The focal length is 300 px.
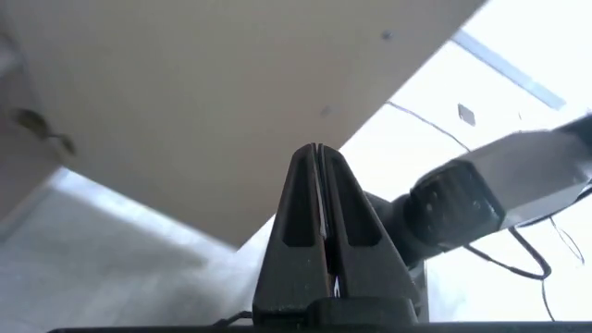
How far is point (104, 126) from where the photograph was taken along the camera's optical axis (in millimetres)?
457

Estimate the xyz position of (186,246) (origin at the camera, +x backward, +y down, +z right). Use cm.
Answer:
(-74.0, 18.7, -26.8)

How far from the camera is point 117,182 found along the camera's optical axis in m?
0.610

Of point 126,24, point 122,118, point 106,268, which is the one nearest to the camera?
point 126,24

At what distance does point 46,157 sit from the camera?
1.855ft

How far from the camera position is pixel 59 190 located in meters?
0.674

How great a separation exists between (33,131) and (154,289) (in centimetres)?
38.8

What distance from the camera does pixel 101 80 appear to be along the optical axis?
0.382 m

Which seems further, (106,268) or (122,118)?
(106,268)

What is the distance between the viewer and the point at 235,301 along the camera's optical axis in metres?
0.732

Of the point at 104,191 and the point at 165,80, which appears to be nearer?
the point at 165,80

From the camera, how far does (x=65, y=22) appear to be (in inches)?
12.60

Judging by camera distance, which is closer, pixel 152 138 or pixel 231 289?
pixel 152 138

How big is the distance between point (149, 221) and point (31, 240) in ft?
0.719

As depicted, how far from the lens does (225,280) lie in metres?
0.744

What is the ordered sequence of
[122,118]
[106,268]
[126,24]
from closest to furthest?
1. [126,24]
2. [122,118]
3. [106,268]

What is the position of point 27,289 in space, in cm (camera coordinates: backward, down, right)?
(-57.4, 22.8, -51.3)

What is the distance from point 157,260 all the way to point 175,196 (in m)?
0.194

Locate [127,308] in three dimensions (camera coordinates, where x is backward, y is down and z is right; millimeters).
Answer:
(-628, 289, -352)

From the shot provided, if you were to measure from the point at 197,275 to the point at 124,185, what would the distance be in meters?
0.269

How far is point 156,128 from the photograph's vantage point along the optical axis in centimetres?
44.0

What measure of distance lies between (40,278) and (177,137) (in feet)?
1.453

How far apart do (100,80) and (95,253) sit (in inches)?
17.30
